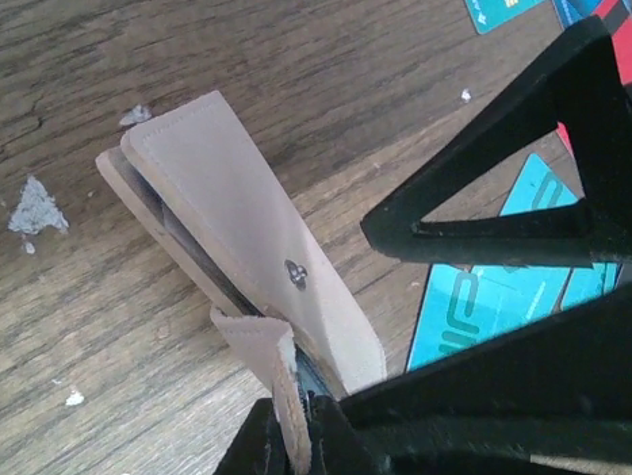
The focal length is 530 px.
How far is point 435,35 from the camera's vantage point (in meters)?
0.23

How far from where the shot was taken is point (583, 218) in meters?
0.15

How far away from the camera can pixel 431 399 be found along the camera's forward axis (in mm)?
83

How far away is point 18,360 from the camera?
0.15 m

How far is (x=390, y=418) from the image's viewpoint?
0.09 meters

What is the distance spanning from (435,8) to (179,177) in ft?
0.54

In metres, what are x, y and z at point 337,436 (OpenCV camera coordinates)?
(0.003, 0.028, 0.074)

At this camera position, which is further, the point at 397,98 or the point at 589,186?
the point at 397,98

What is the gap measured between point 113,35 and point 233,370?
0.385ft

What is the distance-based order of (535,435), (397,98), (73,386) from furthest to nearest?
(397,98) → (73,386) → (535,435)

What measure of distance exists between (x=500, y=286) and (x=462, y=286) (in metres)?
0.02

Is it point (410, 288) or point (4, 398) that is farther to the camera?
point (410, 288)

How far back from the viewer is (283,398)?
0.277 feet

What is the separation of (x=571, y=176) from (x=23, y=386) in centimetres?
25.2

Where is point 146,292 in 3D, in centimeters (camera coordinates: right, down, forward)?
(-5.5, 1.8, 17.0)

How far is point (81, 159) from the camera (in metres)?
0.16

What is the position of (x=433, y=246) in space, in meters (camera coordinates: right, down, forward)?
(0.034, 0.003, 0.157)

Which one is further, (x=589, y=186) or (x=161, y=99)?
(x=161, y=99)

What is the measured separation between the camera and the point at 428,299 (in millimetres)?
223

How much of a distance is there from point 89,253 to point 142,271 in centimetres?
1.7

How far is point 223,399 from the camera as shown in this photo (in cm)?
18.2

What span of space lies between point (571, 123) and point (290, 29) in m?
0.11

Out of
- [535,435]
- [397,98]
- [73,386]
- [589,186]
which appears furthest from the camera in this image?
[397,98]
